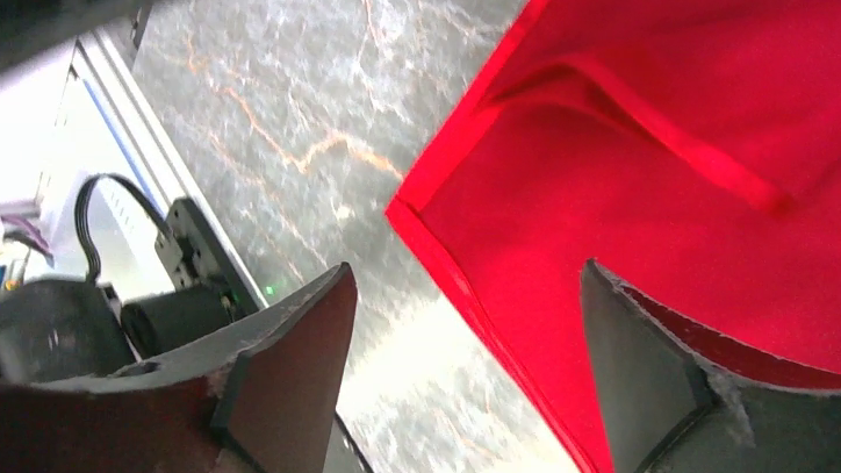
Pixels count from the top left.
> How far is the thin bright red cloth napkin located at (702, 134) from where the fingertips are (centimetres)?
11.2
